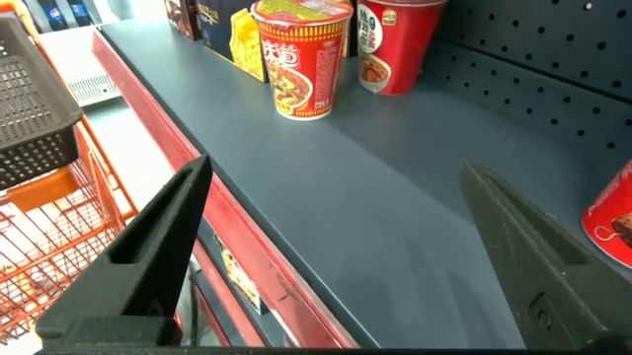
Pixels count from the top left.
distance from camera to the smooth grey shelf at (396, 217) (mm) = 281
distance from camera to the spot at (134, 63) (mm) = 483
distance from camera to the spot at (364, 123) (mm) = 378
distance from camera to the spot at (276, 41) (mm) = 329
distance from camera to the spot at (607, 240) (mm) = 252
distance from camera to the spot at (300, 45) (mm) = 328
3D distance between the smooth grey shelf at (396, 217) and the spot at (243, 166) (mm) = 155
